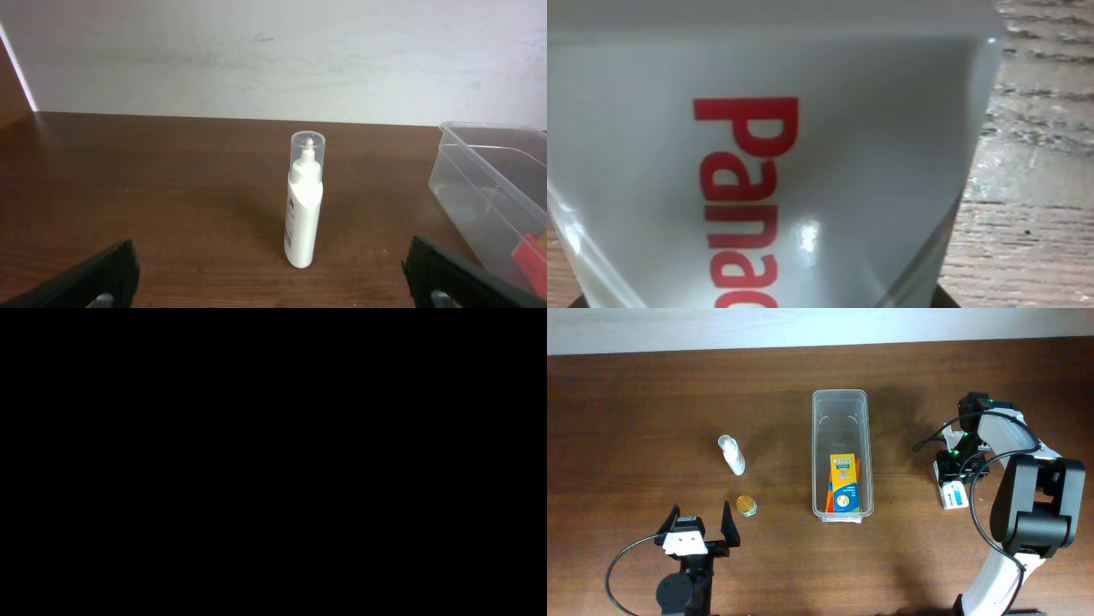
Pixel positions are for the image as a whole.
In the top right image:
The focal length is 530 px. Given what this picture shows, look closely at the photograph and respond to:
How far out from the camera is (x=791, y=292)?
2.73 inches

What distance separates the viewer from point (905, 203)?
0.063 m

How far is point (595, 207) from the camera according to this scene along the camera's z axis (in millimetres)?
59

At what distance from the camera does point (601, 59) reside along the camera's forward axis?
1.94 inches

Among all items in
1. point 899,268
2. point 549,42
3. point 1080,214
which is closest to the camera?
point 549,42

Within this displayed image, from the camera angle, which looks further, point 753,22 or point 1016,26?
point 1016,26

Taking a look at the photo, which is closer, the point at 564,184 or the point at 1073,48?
the point at 564,184

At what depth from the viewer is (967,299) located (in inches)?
4.63

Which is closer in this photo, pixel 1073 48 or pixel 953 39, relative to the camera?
pixel 953 39

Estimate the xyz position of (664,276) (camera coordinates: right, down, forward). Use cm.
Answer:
(-1.9, 1.5, 6.5)

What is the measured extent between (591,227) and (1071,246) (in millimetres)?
88

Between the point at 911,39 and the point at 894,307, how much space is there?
0.038m

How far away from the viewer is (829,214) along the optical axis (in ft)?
0.206

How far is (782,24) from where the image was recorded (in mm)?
51

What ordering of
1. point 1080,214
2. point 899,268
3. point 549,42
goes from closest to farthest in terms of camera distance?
point 549,42 → point 899,268 → point 1080,214

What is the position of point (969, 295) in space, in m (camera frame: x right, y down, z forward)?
(0.030, 0.029, 0.117)

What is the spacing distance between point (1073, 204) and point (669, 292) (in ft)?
0.239

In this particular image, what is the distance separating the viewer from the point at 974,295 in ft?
0.383

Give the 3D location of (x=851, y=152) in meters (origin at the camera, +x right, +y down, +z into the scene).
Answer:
(0.003, 0.000, 0.058)

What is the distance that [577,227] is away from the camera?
0.060 metres

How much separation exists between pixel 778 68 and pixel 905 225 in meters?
0.026

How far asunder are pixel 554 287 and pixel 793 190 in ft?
0.254
